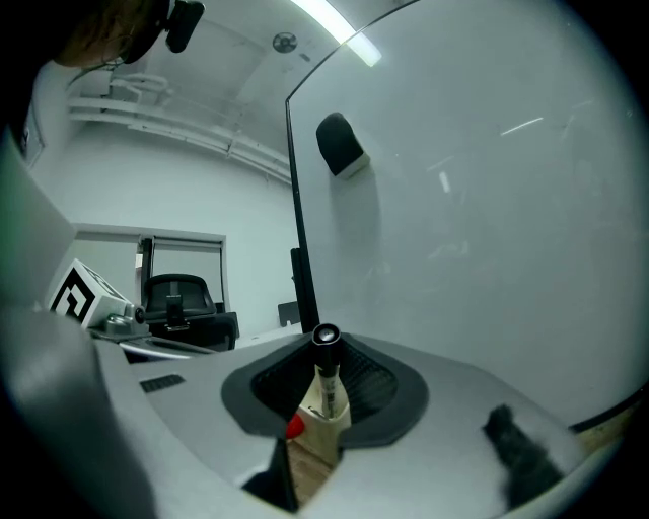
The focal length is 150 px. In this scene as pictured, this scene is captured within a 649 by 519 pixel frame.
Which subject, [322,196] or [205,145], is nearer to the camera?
[322,196]

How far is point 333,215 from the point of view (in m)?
0.23

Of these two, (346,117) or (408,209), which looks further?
(346,117)

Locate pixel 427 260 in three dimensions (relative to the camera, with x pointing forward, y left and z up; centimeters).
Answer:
(13.5, -9.9, -0.1)

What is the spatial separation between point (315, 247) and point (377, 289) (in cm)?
12.4

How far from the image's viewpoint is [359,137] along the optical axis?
0.622ft

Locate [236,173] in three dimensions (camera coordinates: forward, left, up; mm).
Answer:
(1735, 1210, 1149)

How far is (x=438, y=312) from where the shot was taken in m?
0.12

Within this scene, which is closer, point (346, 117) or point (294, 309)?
point (346, 117)

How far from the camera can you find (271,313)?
5.348 feet

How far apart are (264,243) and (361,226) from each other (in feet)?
6.02

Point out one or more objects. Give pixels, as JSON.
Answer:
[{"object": "white-barrelled whiteboard marker", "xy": [325, 385]}]

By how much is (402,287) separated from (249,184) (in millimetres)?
2303

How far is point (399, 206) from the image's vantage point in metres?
0.16

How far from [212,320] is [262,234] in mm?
1427

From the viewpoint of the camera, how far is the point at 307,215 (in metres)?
0.27

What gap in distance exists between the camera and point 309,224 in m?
0.27

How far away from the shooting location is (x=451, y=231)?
0.389 ft
